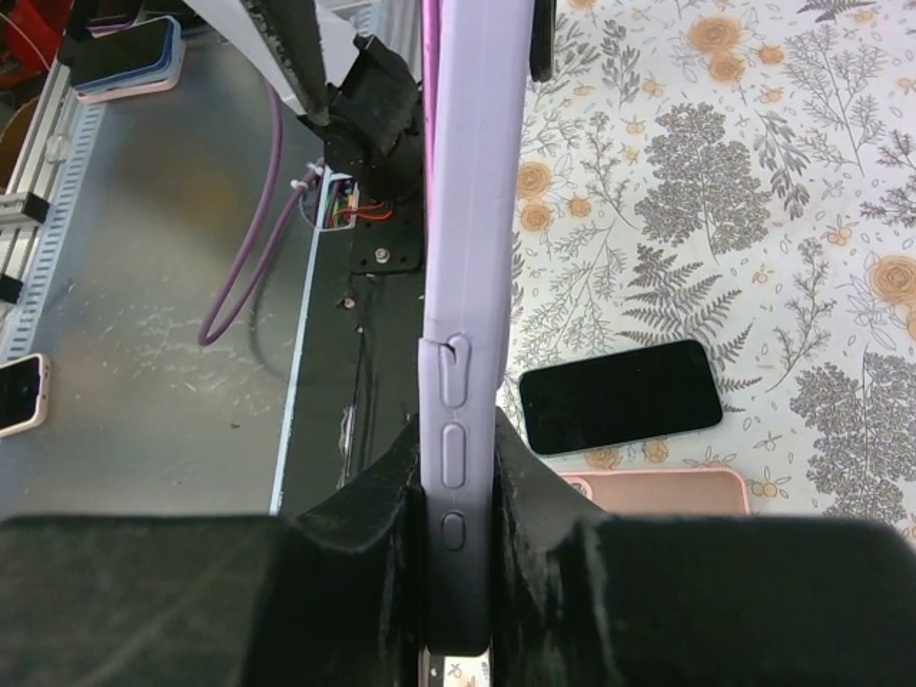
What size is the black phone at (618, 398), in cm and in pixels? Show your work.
Real size: about 14.5 cm
Edges: (524, 417), (713, 380)
Size in the image = sqrt((713 - 524)^2 + (417 - 380)^2) = 193 px
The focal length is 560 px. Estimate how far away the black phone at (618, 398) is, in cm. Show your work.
Depth = focal length * real size / size in the image = 560 * 14.5 / 193 = 42.1 cm
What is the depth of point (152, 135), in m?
0.675
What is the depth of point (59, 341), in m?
0.605
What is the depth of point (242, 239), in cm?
58.7
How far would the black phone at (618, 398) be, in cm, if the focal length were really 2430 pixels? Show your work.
Depth = focal length * real size / size in the image = 2430 * 14.5 / 193 = 182.6 cm
